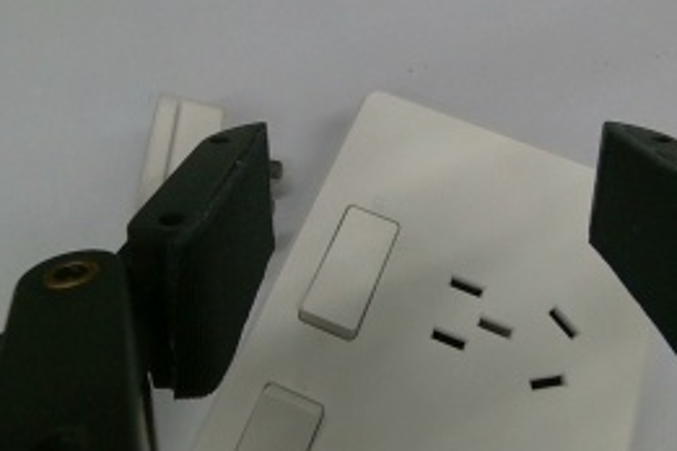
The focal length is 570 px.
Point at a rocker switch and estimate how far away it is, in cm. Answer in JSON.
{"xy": [351, 268], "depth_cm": 13.2}
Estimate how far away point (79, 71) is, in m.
0.182
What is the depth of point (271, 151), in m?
0.172
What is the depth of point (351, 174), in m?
0.143
